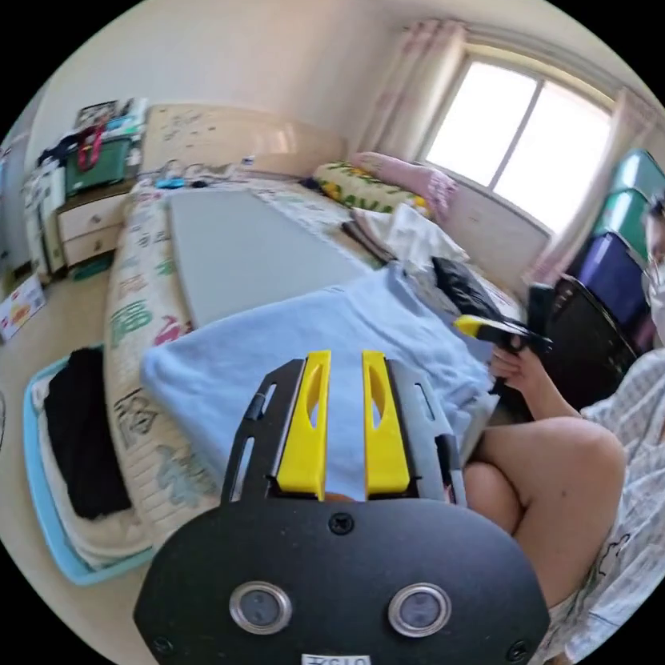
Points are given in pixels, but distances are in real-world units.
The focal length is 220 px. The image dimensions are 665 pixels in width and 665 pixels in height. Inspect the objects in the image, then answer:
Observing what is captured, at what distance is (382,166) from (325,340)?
1.668m

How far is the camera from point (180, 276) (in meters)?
0.397

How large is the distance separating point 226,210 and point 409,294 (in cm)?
74.8

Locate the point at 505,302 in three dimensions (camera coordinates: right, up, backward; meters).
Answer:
(0.967, 0.183, -1.030)

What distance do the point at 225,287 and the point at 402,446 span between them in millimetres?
416

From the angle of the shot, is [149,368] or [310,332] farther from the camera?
[310,332]

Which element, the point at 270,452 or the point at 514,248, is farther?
the point at 514,248

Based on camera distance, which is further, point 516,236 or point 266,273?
point 516,236

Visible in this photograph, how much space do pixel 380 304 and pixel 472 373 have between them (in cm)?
23.2

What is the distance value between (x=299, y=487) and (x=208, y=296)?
0.387m

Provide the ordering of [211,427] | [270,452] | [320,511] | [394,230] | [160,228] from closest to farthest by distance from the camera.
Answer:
[320,511] < [270,452] < [211,427] < [160,228] < [394,230]

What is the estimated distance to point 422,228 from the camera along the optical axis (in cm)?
77.5

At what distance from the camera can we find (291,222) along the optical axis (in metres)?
0.792

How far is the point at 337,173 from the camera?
1477 millimetres

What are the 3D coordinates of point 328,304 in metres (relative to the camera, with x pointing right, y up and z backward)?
(-0.007, 0.045, -0.363)

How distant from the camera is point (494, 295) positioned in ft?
3.405

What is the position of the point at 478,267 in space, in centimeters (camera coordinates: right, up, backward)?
(108.6, 50.7, -143.9)

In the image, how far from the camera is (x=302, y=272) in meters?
0.511

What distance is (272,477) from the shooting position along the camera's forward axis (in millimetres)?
60

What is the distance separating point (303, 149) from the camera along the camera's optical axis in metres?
1.785

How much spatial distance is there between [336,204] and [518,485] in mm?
1629

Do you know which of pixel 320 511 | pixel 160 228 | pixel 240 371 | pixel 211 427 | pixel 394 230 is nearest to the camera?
pixel 320 511

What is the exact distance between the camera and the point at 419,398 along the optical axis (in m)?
0.086
